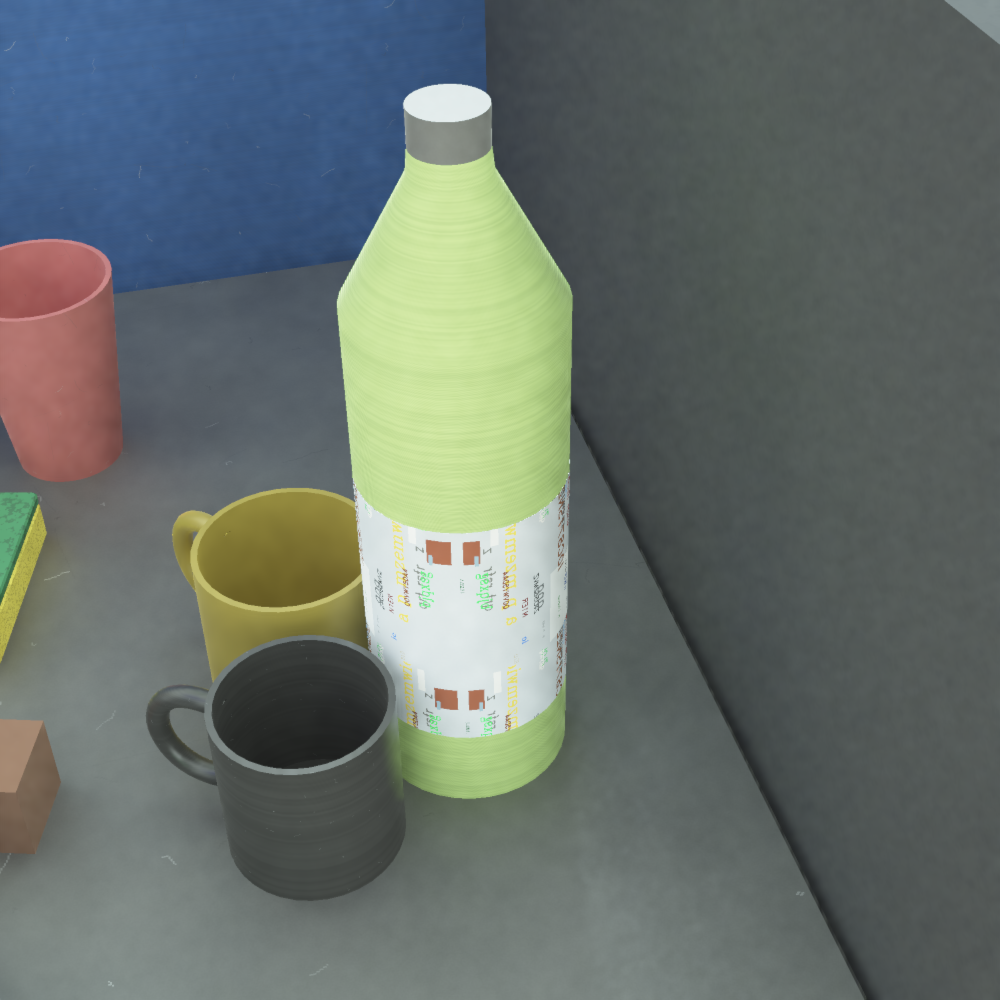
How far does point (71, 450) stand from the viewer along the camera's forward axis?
0.865 m

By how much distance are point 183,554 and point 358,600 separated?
4.64 inches

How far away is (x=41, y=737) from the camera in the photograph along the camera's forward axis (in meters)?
0.683

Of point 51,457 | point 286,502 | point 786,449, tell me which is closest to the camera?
point 786,449

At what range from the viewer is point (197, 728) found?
0.734 meters

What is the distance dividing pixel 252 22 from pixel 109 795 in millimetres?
495

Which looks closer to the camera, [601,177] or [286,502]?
[286,502]

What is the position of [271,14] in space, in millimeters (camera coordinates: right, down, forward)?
(-139, -296, 959)

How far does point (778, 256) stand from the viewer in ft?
1.940

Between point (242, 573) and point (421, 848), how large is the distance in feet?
0.540

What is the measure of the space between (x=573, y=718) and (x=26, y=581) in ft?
0.962

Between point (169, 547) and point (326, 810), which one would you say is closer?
point (326, 810)

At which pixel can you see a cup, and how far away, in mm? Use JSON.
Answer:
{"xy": [59, 359], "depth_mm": 821}

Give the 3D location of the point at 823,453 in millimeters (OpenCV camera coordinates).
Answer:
(120, -17, 581)

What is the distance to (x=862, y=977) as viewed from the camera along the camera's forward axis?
24.96 inches

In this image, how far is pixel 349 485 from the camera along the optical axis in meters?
0.874

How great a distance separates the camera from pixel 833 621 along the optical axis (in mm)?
600

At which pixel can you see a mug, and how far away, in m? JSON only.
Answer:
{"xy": [298, 727], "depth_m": 0.698}

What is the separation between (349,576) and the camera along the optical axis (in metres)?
0.762
